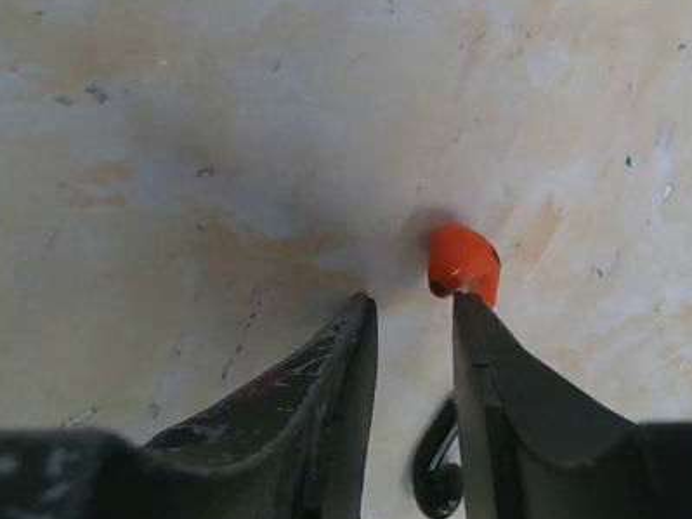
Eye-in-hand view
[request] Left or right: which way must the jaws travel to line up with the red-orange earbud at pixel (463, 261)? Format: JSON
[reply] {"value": "right"}
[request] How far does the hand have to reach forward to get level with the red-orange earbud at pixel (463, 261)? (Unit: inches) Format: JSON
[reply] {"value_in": 0.2}
